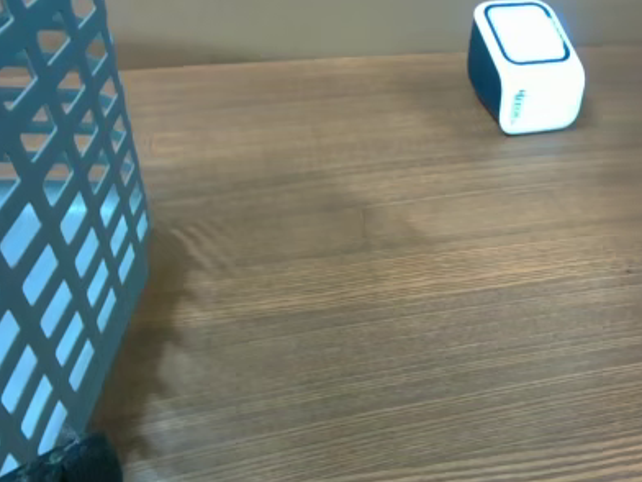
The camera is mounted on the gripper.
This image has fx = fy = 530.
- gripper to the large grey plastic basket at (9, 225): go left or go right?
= left
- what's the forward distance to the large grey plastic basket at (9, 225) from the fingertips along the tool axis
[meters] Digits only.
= 0.110
